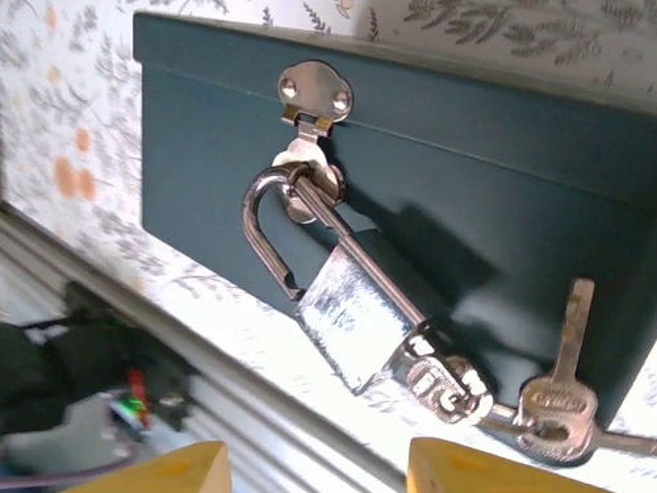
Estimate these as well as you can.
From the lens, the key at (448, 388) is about 11.1 cm away.
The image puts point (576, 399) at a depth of 10.2 cm.
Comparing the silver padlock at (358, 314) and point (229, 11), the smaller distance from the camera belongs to the silver padlock at (358, 314).
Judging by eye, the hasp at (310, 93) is 12.6 cm from the camera.
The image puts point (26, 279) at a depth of 58.3 cm.
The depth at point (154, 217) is 18.5 cm.
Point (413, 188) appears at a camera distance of 11.8 cm.
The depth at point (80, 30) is 41.5 cm.
